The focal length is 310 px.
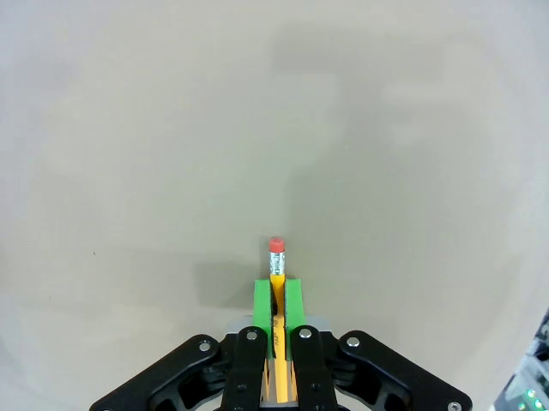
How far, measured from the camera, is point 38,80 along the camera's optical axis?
0.399 ft

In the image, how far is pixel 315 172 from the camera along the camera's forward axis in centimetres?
14.1

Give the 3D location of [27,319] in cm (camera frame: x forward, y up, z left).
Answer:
(17.6, -8.1, 19.2)

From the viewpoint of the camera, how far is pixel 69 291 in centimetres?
16.5

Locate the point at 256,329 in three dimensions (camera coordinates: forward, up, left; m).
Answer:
(0.109, -0.042, 0.007)

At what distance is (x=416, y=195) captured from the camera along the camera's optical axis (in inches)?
5.72

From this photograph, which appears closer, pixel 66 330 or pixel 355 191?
pixel 355 191

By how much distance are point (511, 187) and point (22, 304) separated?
33.7cm

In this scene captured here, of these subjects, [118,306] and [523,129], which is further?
[118,306]

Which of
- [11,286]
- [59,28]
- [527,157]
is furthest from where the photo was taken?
[11,286]

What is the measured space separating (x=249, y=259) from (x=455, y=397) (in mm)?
114

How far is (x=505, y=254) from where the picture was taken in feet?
0.519

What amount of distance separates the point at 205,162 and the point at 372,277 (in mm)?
105

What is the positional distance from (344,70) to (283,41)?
3.0 cm

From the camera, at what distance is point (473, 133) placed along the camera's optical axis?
134 millimetres

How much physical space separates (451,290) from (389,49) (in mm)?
141

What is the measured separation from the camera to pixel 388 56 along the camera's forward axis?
0.402ft

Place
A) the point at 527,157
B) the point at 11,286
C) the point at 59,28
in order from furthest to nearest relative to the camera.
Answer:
the point at 11,286
the point at 527,157
the point at 59,28

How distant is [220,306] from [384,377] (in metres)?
0.104

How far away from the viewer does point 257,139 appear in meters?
0.136

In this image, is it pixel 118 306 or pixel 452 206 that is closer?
pixel 452 206

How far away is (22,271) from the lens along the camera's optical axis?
0.530ft

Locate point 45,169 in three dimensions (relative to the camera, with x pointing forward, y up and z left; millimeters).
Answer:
(139, 25, 128)
